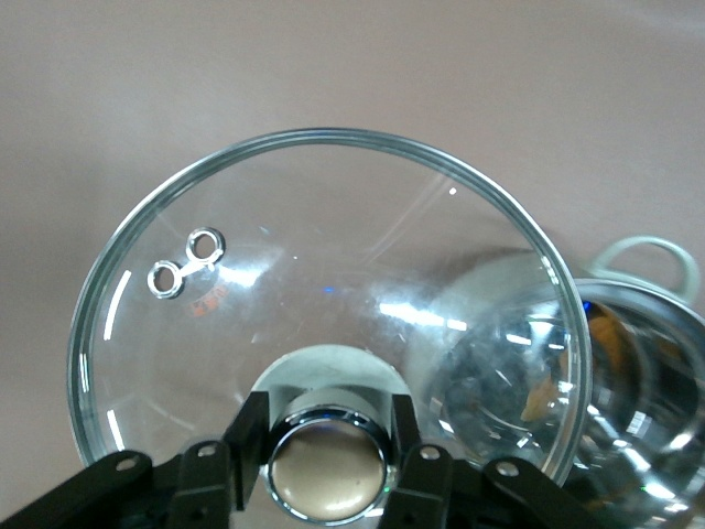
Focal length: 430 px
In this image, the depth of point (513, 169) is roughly 41 cm.
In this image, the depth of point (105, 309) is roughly 19 cm.
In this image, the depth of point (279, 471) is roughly 14 cm.
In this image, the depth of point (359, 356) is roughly 16 cm.
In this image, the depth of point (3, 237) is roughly 47 cm.
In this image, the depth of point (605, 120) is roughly 40 cm.
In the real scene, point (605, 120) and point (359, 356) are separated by 37 cm, point to point.
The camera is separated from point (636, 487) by 36 cm.
